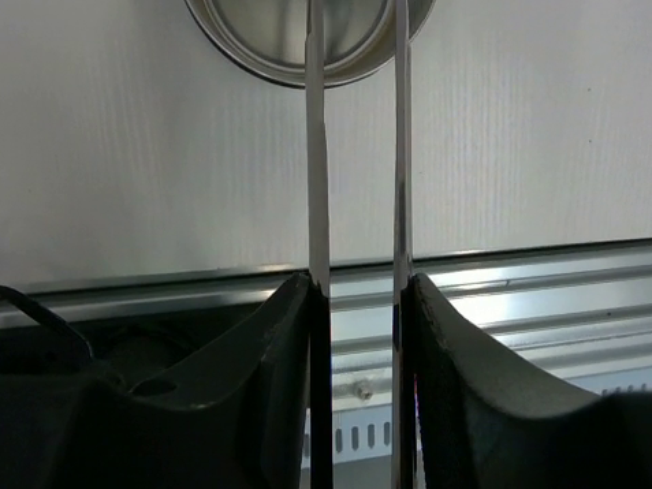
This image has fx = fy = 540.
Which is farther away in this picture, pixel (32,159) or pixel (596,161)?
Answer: Pixel (596,161)
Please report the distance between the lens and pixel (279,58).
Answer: 287 mm
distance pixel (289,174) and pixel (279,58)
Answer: 65 mm
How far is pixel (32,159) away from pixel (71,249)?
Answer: 53 mm
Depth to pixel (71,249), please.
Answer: 305 mm
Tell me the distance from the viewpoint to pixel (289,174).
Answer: 311 mm
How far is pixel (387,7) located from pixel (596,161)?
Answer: 170 mm
